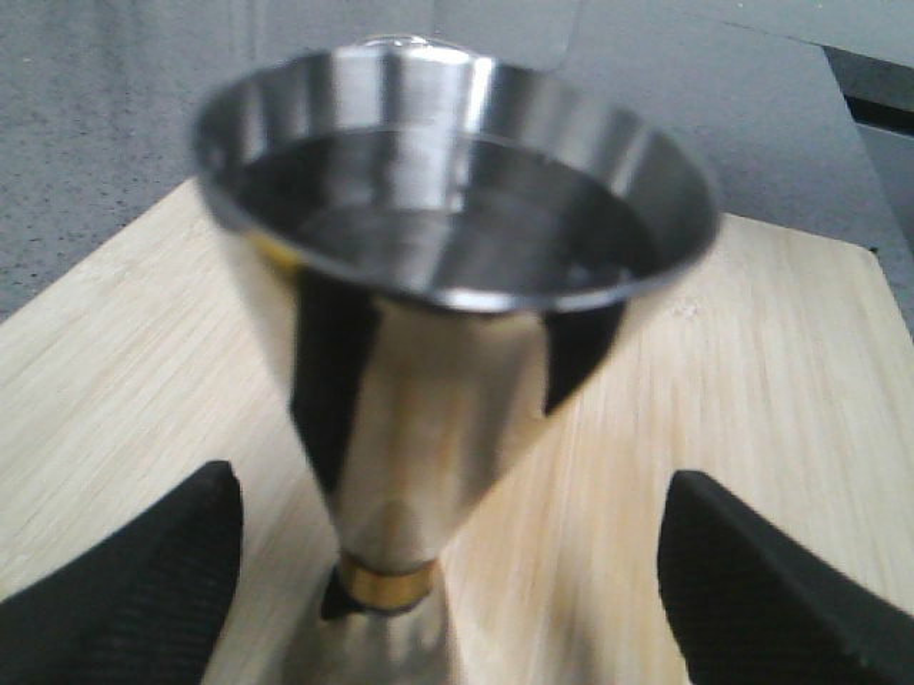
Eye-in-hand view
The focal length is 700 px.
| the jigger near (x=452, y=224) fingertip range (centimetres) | 6 |
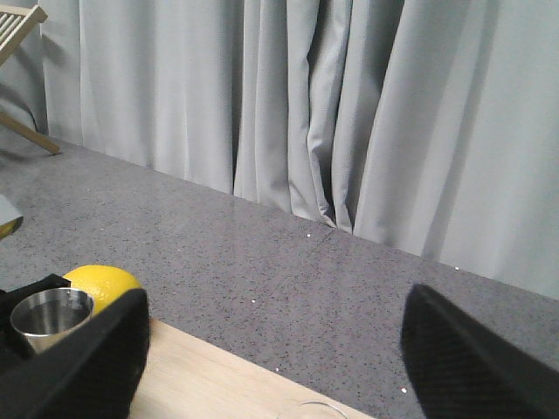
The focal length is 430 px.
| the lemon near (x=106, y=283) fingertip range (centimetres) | 31 |
